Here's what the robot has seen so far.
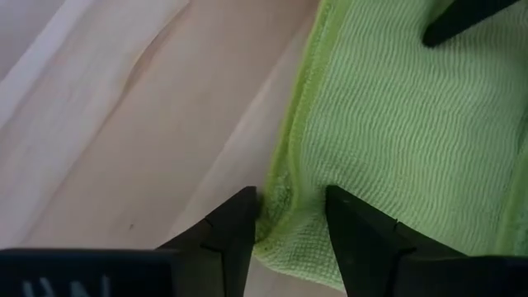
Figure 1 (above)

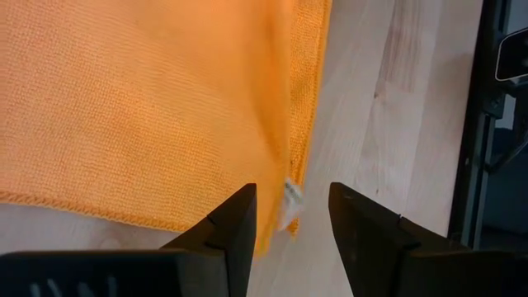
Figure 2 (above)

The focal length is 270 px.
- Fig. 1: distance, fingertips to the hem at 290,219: 0.010 m
